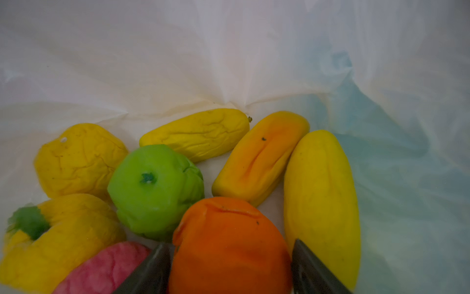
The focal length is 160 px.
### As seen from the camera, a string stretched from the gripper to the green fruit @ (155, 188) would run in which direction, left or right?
left

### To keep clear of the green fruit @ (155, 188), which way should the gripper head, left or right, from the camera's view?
right

